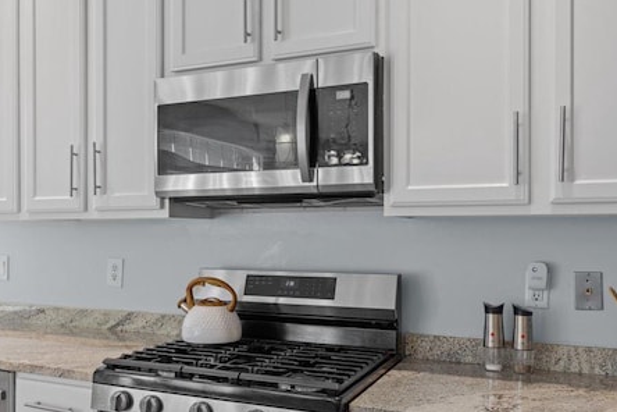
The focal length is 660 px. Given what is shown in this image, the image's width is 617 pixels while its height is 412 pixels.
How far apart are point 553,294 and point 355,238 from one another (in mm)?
657

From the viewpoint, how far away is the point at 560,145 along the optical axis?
69.6 inches

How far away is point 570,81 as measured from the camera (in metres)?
1.77

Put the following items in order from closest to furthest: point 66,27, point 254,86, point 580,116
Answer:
point 580,116 < point 254,86 < point 66,27

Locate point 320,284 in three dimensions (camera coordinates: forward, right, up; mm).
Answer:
(2308, 40, -273)

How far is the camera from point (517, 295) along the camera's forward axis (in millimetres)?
2122

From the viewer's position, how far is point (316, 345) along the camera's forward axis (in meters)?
2.25

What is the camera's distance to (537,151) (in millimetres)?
1807

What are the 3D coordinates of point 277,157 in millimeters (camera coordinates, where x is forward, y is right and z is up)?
(2032, -96, 146)

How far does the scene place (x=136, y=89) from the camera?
7.60ft

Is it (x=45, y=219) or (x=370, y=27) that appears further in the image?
(x=45, y=219)

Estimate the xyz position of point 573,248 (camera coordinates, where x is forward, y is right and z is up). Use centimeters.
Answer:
(207, 80, -13)

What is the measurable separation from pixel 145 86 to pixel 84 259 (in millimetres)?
937

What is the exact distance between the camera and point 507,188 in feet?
5.97

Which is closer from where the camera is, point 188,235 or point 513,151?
point 513,151

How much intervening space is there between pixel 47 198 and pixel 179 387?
3.52ft

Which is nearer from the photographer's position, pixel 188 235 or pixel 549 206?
pixel 549 206

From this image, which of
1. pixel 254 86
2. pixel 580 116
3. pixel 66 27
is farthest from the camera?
pixel 66 27

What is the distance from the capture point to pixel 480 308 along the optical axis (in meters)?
2.16

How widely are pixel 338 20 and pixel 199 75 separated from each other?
1.59 feet

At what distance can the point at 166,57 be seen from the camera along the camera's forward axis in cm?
228

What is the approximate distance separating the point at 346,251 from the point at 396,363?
44 cm

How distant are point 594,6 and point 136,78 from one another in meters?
1.44
